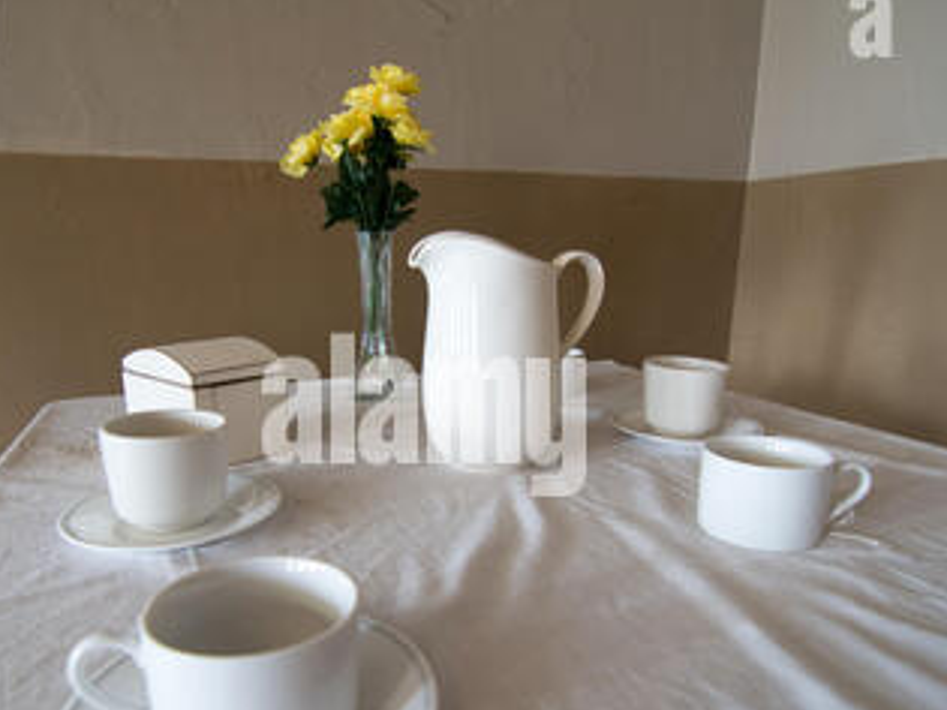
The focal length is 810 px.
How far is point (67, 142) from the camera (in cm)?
131.7
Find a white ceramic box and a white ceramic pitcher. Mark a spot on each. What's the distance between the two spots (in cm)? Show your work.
White ceramic box: at (205, 386), depth ≈ 68.6 cm
White ceramic pitcher: at (494, 347), depth ≈ 66.5 cm
Difference across the image ≈ 24.4 cm
Depth difference = 68.6 − 66.5 = 2.1 cm
Total distance = √(difference across the image² + depth difference²) = √(24.4² + 2.1²) = 24.5 cm
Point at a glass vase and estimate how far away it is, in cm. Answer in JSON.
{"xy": [374, 317], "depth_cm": 91.9}
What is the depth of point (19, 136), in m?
1.290
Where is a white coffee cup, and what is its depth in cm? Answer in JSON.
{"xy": [242, 672], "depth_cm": 32.9}
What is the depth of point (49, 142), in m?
1.308
